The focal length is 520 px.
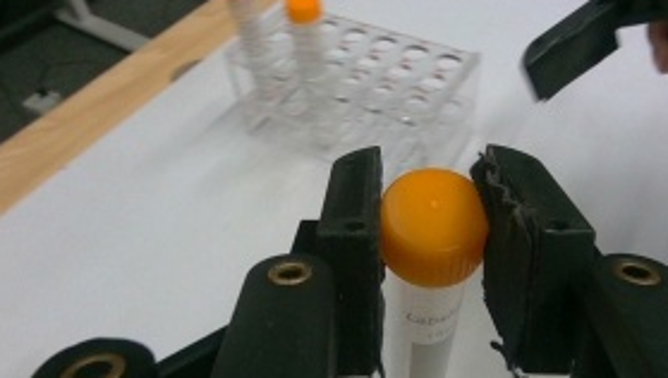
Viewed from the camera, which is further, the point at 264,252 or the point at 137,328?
the point at 264,252

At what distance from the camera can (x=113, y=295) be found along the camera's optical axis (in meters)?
0.328

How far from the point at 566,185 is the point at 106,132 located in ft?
1.228

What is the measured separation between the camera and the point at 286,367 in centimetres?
5.6

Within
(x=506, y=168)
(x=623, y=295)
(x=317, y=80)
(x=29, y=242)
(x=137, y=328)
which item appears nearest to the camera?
(x=623, y=295)

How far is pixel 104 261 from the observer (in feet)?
1.135

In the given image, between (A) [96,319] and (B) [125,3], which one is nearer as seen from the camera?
(A) [96,319]

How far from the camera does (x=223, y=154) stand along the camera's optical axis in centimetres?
39.9

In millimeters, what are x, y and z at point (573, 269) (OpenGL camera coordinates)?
(34, -11, -70)

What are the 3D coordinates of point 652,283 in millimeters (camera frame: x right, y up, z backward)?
(42, -13, -65)

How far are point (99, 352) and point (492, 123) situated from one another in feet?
1.199

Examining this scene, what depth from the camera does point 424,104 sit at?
1.021 ft

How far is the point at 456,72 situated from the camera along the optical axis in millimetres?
322

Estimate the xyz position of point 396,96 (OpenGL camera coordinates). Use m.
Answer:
(0.039, 0.057, -0.315)

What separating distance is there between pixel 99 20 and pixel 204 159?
1560 mm

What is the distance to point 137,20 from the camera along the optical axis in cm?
176.8

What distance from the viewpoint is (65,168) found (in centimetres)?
40.7

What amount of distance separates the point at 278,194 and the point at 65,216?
5.78 inches

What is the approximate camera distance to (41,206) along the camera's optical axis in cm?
38.4

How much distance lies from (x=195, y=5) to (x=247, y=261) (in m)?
1.655

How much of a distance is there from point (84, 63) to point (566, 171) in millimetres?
1609

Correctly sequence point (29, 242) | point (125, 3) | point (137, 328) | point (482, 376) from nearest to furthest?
point (482, 376) → point (137, 328) → point (29, 242) → point (125, 3)

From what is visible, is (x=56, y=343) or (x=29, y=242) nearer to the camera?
(x=56, y=343)
